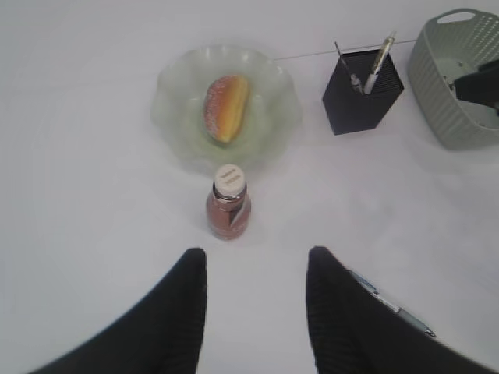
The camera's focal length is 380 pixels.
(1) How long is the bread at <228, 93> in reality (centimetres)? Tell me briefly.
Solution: I make the bread at <228, 93> about 10.2 centimeters.
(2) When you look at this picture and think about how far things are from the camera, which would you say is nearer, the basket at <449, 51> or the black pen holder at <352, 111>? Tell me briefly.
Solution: That's the black pen holder.
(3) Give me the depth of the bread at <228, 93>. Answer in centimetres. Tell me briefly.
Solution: I'd say 55.6 centimeters.
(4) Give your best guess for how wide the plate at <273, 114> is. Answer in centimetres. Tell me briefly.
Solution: Around 21.4 centimeters, I'd say.
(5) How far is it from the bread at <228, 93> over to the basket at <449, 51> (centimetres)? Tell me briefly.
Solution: My estimate is 41.2 centimeters.
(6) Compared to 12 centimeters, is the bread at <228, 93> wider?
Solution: no
